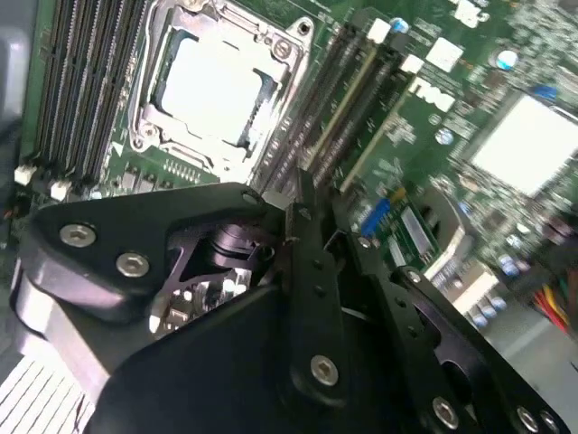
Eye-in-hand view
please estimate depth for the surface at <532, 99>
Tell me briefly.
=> 17.6 cm from the camera.
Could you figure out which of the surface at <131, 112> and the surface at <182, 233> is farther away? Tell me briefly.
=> The surface at <131, 112> sits farther back.
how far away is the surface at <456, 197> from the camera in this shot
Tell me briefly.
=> Maybe 21.2 cm.
